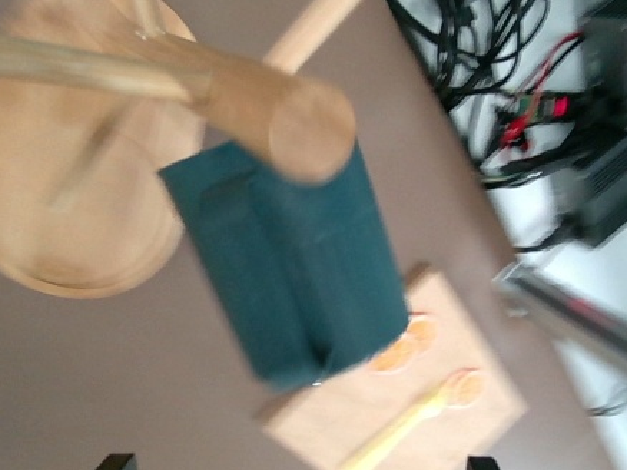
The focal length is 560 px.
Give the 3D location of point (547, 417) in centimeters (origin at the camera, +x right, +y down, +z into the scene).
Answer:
(36.3, 28.3, 82.4)

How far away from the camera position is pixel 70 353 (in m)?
0.441

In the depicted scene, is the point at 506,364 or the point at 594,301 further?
the point at 594,301

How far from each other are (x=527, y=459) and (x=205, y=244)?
0.859 m

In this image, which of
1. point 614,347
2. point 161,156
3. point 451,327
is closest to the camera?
point 161,156

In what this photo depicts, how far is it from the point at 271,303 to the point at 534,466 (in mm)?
875

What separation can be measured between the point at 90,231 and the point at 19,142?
0.245ft

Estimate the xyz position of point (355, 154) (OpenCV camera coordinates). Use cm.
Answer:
(1.2, -2.2, 15.2)

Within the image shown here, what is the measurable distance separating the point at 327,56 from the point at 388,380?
34.4cm

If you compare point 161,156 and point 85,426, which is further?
point 85,426

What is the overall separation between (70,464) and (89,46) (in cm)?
34.5

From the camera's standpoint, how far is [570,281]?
72.0 centimetres

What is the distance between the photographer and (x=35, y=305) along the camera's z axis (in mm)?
415

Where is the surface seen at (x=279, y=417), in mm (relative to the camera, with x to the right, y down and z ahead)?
(-34, 186, 553)

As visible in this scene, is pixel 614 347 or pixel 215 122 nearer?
pixel 215 122

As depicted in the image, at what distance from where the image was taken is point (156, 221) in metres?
0.426

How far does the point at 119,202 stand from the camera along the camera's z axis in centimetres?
40.9

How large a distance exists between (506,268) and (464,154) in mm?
168

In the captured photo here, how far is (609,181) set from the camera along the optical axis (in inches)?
23.34

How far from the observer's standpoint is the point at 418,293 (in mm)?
574

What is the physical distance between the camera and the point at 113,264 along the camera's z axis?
423mm

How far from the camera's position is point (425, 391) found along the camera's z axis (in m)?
0.638

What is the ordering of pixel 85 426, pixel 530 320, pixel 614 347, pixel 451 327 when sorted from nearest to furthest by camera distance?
pixel 85 426, pixel 614 347, pixel 451 327, pixel 530 320
